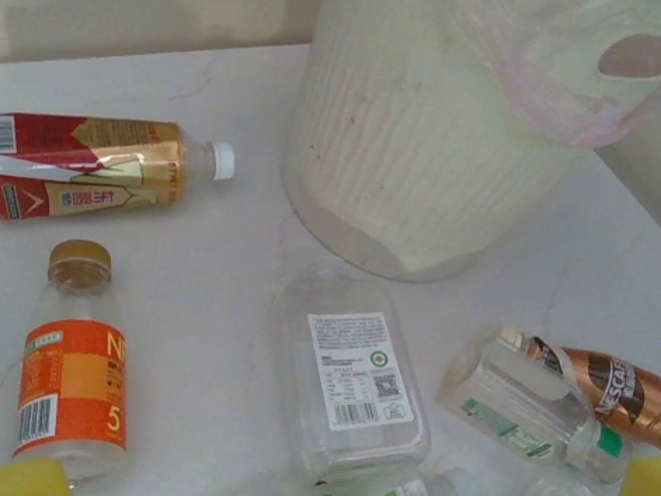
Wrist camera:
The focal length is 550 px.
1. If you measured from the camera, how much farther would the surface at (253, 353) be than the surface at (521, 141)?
Roughly 6.6 cm farther from the camera.
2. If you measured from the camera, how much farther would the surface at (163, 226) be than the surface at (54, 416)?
Roughly 16.5 cm farther from the camera.
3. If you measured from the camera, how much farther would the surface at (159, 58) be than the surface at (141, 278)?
Roughly 15.2 cm farther from the camera.
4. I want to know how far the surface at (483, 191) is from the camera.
39.2 cm or so.
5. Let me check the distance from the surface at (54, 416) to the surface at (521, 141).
Around 31.4 cm, point to point.
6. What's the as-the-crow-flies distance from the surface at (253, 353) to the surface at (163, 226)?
~13.1 cm
